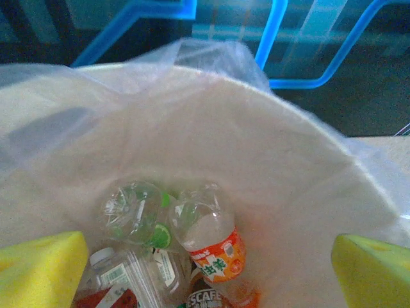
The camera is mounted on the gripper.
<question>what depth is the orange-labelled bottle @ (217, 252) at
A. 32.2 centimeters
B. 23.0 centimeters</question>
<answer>B. 23.0 centimeters</answer>
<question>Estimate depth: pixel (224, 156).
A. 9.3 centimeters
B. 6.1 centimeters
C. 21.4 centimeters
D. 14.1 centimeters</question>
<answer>C. 21.4 centimeters</answer>
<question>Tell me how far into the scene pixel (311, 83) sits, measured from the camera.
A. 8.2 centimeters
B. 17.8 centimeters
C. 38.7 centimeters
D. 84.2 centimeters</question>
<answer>C. 38.7 centimeters</answer>
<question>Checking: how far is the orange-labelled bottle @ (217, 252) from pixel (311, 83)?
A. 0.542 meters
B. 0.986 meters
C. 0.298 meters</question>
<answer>C. 0.298 meters</answer>
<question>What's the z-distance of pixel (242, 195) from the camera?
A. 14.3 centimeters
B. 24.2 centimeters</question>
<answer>B. 24.2 centimeters</answer>
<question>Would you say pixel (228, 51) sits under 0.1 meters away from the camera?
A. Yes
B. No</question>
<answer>B. No</answer>
